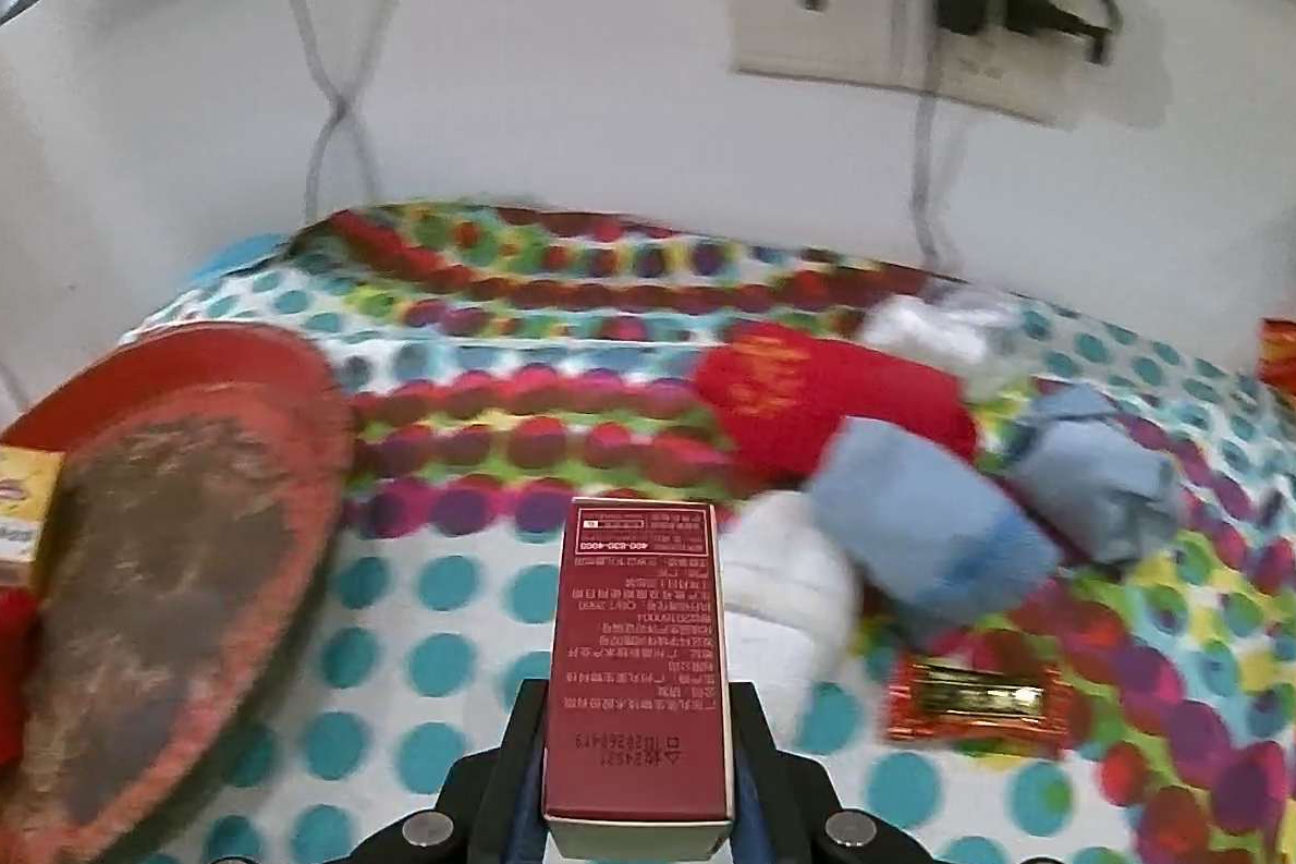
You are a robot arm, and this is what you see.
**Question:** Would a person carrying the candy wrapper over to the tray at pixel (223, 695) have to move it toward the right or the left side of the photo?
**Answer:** Left.

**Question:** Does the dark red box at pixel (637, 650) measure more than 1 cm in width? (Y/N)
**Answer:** Y.

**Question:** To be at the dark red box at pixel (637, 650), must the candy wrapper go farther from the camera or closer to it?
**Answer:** Closer.

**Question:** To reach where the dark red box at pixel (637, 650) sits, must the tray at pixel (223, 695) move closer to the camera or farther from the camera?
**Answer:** Closer.

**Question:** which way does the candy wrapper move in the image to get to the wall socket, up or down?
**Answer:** Up.

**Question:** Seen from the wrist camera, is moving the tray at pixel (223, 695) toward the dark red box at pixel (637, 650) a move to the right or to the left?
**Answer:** Right.

